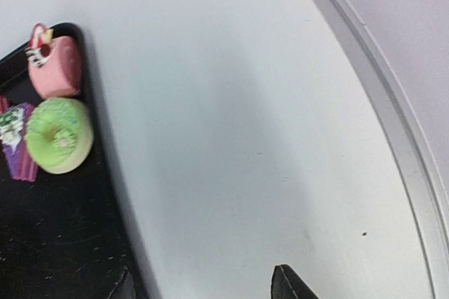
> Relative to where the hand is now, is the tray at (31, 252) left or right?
Left
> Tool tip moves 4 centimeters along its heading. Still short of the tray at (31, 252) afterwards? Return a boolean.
True
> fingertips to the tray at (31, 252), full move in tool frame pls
Left: 16.8 centimeters; down: 11.0 centimeters; forward: 9.2 centimeters
